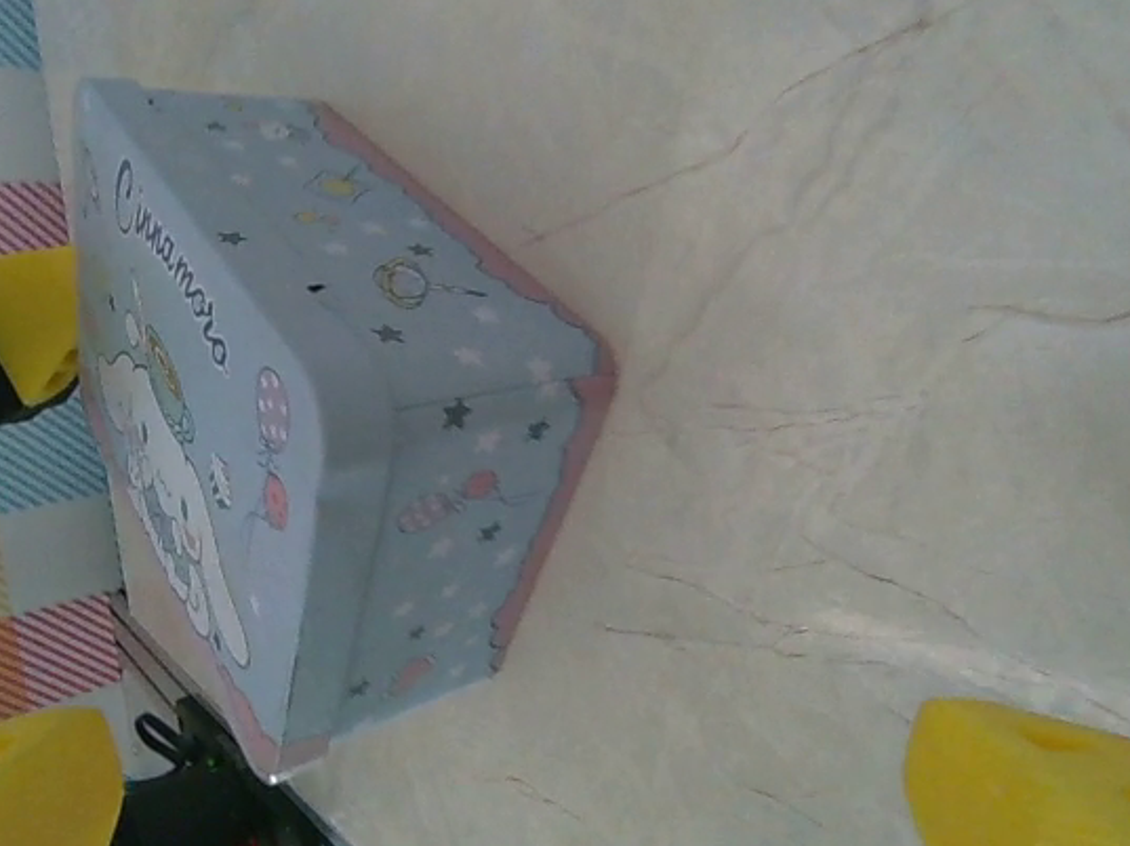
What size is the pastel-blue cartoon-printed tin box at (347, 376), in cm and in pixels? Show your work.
True size: about 18.4 cm
Edge pixels: (336, 114), (363, 723)
Size in the image = sqrt((363 - 336)^2 + (723 - 114)^2) = 610 px
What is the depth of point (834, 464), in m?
0.151
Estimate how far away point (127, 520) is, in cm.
62.4
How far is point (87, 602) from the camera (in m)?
0.716
